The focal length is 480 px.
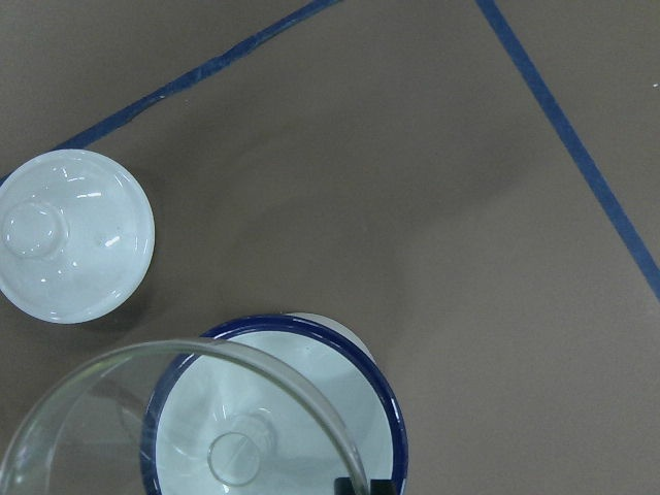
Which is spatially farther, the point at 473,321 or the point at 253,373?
the point at 473,321

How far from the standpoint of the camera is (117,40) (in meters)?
0.315

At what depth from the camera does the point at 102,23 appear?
1.040 feet

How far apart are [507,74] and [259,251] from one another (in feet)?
0.618

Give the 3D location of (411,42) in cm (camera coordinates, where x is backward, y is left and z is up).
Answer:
(-30.1, -5.2, 13.0)

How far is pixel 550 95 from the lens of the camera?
0.292m

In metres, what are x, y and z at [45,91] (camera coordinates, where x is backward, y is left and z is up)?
(-0.317, 0.189, 0.105)

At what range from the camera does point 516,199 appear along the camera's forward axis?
0.289 meters

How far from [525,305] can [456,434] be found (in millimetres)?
87

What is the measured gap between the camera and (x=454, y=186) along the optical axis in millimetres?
293

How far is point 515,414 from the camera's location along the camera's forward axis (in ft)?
0.922

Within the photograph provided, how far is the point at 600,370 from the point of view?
279 millimetres

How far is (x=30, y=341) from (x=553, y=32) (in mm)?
382

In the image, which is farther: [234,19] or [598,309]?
[234,19]

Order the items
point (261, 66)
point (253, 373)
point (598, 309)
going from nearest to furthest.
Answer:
point (253, 373)
point (598, 309)
point (261, 66)

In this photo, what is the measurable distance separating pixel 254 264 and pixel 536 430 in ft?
0.639

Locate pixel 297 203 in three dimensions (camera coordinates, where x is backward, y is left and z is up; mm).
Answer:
(-299, 20, 29)

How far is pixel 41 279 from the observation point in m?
0.281

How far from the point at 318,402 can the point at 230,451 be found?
0.043 m

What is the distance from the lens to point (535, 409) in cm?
28.0

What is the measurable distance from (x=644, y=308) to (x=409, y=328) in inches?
5.38

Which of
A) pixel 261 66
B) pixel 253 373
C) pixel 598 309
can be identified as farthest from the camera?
pixel 261 66

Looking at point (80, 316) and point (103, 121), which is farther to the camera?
point (103, 121)
